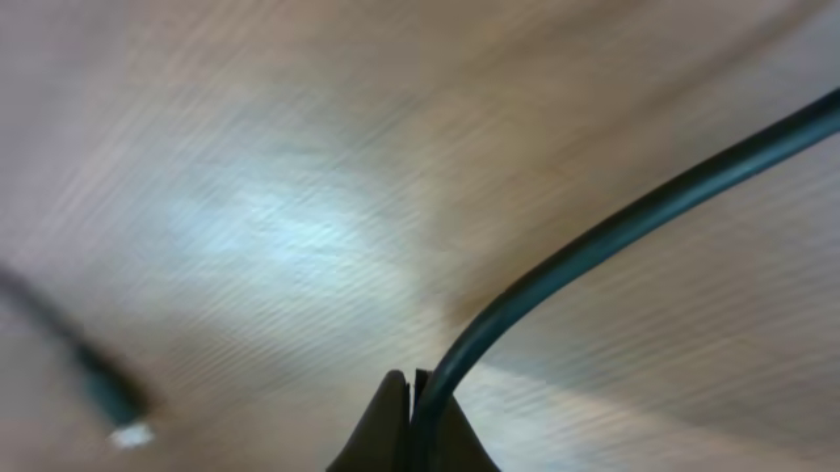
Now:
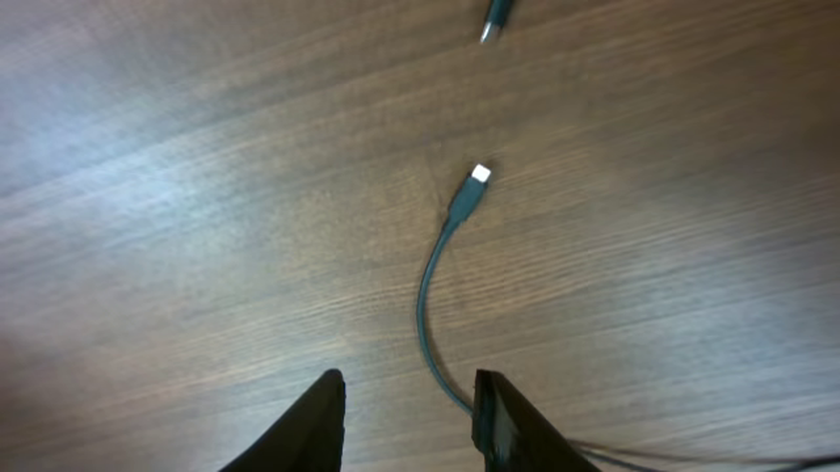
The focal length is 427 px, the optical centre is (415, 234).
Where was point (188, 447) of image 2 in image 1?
out of view
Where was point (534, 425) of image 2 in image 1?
on the gripper
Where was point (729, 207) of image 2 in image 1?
out of view
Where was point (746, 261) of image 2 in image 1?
out of view
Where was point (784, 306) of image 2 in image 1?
out of view
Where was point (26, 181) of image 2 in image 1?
[93, 63]
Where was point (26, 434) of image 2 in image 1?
out of view
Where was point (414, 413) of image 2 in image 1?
out of view
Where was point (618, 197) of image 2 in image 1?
out of view
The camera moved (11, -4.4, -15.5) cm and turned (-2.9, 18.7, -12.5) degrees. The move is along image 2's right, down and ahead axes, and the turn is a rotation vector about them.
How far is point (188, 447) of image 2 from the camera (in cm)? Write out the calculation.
Match in image 1: out of view, so can't triangulate
Estimated depth ≈ 29.4 cm
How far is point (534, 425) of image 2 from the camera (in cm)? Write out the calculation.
Match in image 1: it moves with the camera, so can't triangulate
Estimated depth ≈ 6.8 cm
